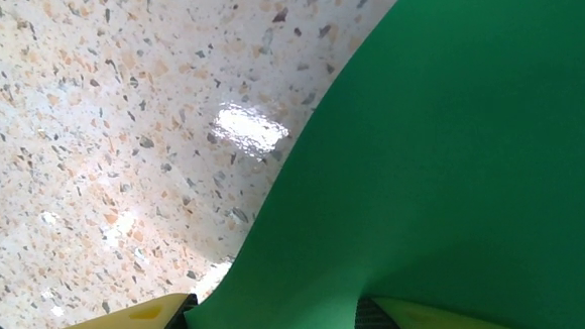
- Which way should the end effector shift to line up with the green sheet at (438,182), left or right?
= right
